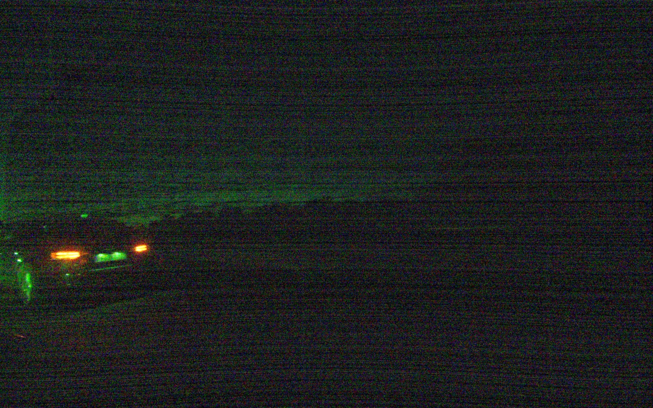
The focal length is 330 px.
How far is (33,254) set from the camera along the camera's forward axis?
18.0ft

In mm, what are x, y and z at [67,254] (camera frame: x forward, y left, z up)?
(5000, 3882, -631)

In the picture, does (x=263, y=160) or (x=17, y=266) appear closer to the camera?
(x=17, y=266)

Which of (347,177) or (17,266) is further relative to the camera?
(347,177)

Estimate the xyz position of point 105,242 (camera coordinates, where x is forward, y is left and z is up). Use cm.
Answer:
(518, 344, -49)

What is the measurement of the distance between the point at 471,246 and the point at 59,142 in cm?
4390

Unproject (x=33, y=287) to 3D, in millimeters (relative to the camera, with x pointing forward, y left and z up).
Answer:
(5606, 4932, -1255)

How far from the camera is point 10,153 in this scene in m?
51.0

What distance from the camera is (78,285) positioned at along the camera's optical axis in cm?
492

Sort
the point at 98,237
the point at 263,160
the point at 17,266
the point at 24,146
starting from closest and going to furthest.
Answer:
the point at 98,237
the point at 17,266
the point at 263,160
the point at 24,146

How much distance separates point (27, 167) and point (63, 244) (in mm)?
53770

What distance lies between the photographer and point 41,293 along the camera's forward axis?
17.8 feet

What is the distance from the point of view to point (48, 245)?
17.7ft

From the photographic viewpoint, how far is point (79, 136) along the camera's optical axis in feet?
120

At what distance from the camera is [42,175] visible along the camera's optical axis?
45.9m

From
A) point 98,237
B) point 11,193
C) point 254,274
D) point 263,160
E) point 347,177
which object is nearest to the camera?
point 98,237

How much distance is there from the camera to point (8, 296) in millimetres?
6213

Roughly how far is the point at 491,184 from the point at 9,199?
67.7 m

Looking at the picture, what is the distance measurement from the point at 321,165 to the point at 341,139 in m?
1.88

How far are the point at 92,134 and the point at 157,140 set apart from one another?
22.9ft

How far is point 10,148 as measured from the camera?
51.0 m

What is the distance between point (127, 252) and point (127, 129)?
31823mm

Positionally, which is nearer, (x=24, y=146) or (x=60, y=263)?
(x=60, y=263)
